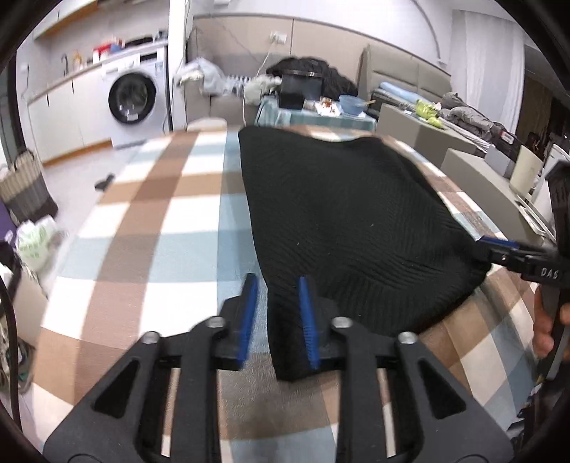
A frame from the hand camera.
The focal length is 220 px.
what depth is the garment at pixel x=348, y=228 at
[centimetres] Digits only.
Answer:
24.0
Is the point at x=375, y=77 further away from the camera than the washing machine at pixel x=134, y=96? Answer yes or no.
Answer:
yes
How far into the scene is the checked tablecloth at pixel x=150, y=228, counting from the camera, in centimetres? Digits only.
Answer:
23.2
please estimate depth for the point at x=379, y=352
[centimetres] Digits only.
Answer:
6.3
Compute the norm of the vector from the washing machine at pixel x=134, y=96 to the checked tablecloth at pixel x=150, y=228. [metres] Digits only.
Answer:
2.220
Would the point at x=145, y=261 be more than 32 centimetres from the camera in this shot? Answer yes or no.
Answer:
no
